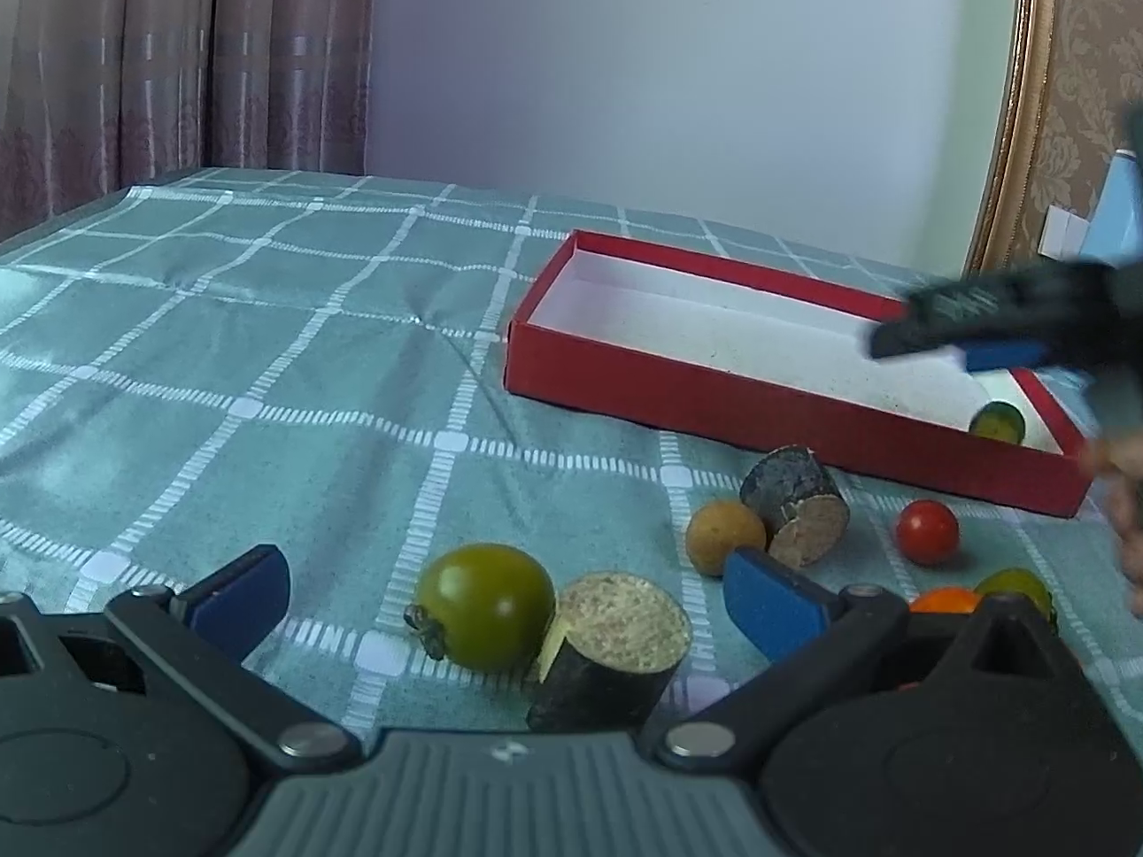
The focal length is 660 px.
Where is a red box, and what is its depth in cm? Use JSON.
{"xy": [745, 355], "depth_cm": 36.2}
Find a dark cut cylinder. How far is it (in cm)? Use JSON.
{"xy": [617, 635], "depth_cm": 14.0}
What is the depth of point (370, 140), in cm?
131.3
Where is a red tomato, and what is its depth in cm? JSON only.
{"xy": [927, 531], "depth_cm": 21.2}
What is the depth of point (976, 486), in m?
0.25
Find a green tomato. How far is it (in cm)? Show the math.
Pixel: (484, 603)
Edge pixels: (460, 665), (502, 544)
Size in pixels = sqrt((502 - 460)^2 + (665 - 544)^2) = 128 px
Physical size ≈ 3.3 cm
Distance = focal length * physical size / size in pixels = 660 * 3.3 / 128 = 17.0 cm
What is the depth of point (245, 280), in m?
0.38
